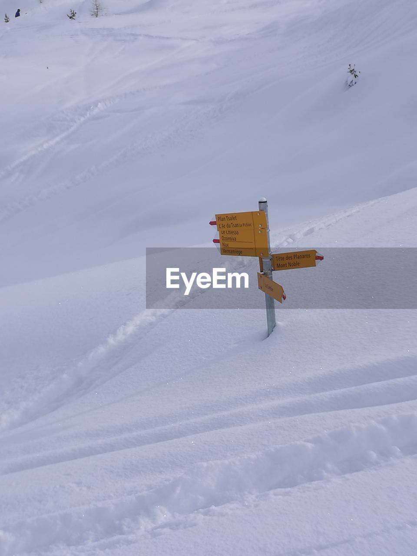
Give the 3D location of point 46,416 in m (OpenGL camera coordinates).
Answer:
(-1.33, -1.14, -4.43)

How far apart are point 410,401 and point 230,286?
10.6 feet

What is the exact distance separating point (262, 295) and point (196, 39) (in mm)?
20789

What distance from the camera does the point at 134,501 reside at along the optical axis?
8.82ft

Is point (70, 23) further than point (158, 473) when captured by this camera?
Yes

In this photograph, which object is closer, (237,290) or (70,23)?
(237,290)

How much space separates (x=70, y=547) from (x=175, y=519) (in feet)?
1.62

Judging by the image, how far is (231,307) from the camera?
549cm

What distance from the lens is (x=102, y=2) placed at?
35.0 metres

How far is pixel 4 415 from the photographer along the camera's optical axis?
4.63 m

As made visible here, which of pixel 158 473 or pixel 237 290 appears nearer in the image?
pixel 158 473

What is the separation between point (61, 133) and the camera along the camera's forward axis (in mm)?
17203

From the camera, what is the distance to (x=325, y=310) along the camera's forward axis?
16.1ft

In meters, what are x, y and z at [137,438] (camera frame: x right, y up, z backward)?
(-0.45, -1.02, -3.42)

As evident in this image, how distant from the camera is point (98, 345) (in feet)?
17.5

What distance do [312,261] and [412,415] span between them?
1478 mm

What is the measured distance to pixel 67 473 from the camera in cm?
315

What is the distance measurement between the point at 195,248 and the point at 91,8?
30452 millimetres

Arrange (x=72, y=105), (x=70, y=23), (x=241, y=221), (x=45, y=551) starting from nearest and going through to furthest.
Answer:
(x=45, y=551) < (x=241, y=221) < (x=72, y=105) < (x=70, y=23)

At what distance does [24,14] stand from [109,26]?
11.6 m

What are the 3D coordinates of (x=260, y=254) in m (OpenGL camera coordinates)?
(0.41, 0.19, -4.22)

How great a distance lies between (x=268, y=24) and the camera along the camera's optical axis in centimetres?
2297

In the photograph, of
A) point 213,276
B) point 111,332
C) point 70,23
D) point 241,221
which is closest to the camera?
point 241,221
